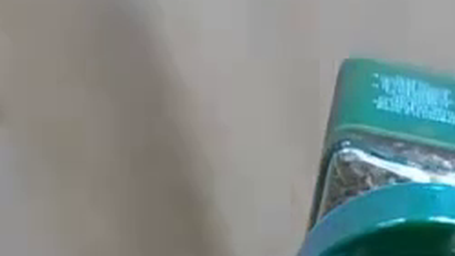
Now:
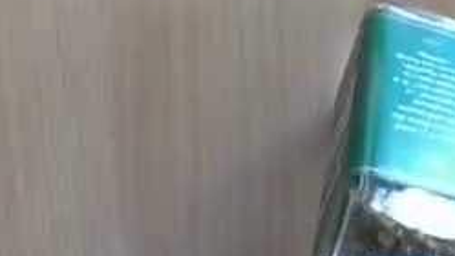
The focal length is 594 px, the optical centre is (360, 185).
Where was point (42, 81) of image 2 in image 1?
[254, 182]
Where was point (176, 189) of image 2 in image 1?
hidden
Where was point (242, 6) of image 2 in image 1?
hidden
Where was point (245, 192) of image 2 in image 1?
hidden
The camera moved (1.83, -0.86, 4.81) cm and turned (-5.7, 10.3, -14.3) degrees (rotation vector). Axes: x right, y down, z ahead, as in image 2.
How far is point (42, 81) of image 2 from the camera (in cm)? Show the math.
In image 1: (254, 182)
Lens distortion: small
Without the rotation = (254, 182) rotated by (5.7, -10.3, 14.3) degrees = (151, 80)
Shift in x = 151 - 42 = 109 px
Pixels from centre = 151 - 360 = -209 px
Depth = (focal length · move right - pixels from centre · move ahead) / shift = (594 · 1.83 - (-209) · 4.81) / 109 = (1087.02 - (-1005.29)) / 109 = 2092.31 / 109 = 19.2 cm
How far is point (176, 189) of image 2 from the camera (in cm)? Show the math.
In image 1: hidden, so can't triangulate
Estimated depth ≈ 19.9 cm
